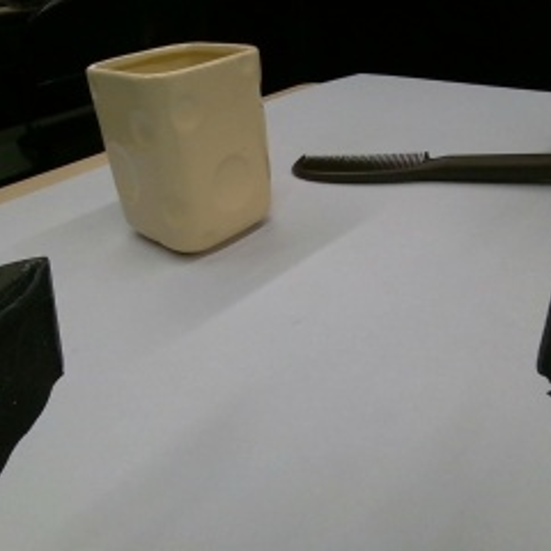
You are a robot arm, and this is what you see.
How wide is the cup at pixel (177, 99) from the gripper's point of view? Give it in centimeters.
9.8 cm wide.

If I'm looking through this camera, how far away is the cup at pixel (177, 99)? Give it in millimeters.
Around 258 mm.

